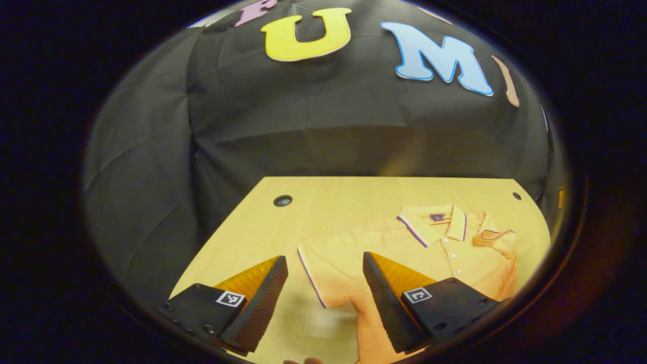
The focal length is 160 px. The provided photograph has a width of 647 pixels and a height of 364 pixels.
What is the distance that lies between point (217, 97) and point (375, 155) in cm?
64.5

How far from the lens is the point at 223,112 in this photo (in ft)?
1.533

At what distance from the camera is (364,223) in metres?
0.345

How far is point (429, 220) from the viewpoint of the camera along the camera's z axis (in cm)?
31.4

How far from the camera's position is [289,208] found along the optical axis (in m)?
0.419

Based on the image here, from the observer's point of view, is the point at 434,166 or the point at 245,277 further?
the point at 434,166

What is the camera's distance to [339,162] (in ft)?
1.703

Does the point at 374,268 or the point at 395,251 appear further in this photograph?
the point at 395,251

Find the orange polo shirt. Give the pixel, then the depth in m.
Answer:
[445,253], 0.230 m

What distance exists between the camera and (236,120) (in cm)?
48.1

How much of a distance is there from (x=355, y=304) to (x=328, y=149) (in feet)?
1.526

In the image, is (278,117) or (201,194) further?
(201,194)

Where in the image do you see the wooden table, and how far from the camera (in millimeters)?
(328, 202), 426 millimeters

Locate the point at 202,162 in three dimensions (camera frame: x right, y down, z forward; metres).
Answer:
(-0.549, -0.125, 0.587)

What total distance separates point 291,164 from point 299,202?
181mm

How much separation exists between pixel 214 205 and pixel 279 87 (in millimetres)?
691

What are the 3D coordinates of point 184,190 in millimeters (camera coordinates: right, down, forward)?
(-621, 25, 532)

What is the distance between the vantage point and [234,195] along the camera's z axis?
2.165 ft

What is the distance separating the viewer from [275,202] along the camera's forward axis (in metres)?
0.443
